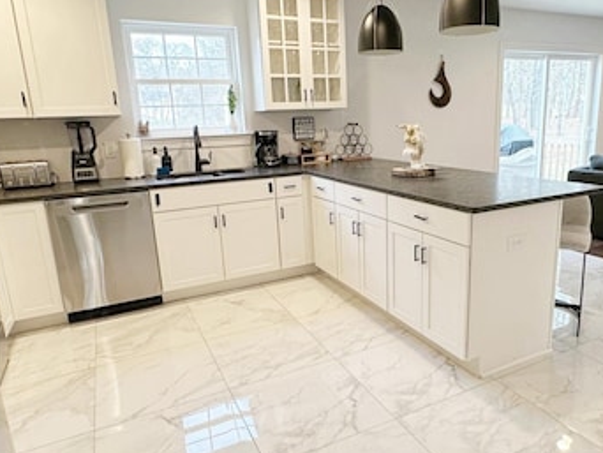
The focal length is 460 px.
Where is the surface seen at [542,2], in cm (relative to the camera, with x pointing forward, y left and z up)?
(486, -272, 251)

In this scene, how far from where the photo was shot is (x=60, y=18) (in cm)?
329

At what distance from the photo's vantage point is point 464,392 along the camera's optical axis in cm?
222

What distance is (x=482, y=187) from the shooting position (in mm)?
2523

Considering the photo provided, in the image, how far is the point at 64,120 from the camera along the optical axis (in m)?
3.67

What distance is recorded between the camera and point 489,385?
2256 mm

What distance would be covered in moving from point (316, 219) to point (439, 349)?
160 cm

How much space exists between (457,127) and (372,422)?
3.90 meters

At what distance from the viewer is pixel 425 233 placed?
7.98 feet

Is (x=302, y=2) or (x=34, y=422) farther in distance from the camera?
(x=302, y=2)

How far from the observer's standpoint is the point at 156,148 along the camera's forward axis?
392 cm

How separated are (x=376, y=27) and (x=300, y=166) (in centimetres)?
142

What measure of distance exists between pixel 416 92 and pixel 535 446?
379 cm

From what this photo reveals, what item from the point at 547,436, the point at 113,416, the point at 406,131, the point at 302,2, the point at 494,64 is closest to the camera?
the point at 547,436

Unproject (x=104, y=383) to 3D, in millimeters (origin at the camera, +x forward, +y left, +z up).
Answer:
(2589, 1041, -848)

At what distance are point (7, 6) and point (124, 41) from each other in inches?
31.2

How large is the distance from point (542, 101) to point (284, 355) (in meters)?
5.02

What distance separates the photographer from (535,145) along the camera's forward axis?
5.82 metres

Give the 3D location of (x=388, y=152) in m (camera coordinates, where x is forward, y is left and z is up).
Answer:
(4.80, -0.96, 0.79)

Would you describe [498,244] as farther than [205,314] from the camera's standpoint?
No

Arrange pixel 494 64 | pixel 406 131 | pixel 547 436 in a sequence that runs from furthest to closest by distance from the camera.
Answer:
pixel 494 64 > pixel 406 131 > pixel 547 436

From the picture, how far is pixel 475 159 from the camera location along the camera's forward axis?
5.23 metres

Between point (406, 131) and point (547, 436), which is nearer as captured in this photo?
point (547, 436)
